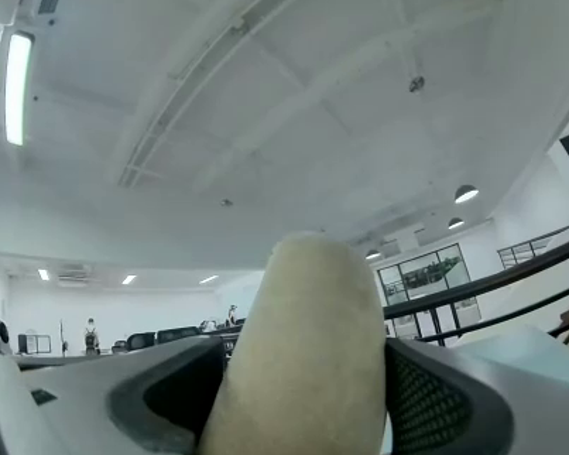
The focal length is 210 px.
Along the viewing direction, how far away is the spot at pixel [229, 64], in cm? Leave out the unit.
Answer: 194.8
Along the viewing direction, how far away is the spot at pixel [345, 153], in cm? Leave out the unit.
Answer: 345.5
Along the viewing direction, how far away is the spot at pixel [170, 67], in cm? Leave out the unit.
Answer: 167.3
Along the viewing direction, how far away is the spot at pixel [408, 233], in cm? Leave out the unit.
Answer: 564.8
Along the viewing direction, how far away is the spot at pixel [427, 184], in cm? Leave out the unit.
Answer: 428.9
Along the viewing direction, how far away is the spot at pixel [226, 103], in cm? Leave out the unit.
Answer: 239.5
